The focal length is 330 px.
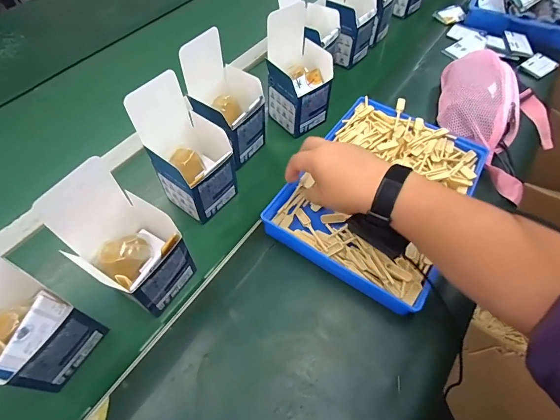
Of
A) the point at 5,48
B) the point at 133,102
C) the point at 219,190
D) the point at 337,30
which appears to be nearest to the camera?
the point at 133,102

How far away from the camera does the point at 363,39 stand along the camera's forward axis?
27.89 inches

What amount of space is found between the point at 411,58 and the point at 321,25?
0.801 feet

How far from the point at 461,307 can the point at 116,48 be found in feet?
3.473

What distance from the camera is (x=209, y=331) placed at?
0.407 metres

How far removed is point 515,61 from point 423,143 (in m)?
0.419

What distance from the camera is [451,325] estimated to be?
1.369ft

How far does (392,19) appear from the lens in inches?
33.70

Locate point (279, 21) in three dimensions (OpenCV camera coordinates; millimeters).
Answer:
(0, -288, 507)

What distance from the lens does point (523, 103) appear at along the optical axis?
64.7cm

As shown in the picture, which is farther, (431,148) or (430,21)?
(430,21)

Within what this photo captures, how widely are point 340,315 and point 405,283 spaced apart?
0.299ft

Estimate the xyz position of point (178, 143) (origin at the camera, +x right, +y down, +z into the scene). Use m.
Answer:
(-0.146, -0.096, 0.477)

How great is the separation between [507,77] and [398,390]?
0.556 m

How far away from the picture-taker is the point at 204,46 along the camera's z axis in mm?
468

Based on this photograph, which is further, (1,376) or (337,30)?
(337,30)

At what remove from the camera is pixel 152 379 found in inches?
15.07

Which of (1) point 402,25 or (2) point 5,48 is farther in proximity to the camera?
(1) point 402,25

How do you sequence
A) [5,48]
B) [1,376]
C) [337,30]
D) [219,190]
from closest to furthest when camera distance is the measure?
[1,376] < [219,190] < [337,30] < [5,48]

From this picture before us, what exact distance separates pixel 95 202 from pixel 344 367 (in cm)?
33.8

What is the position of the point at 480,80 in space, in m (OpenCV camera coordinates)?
(0.365, -0.237, 0.603)

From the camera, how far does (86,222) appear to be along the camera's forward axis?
1.175ft

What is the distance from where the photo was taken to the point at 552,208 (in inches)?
30.25
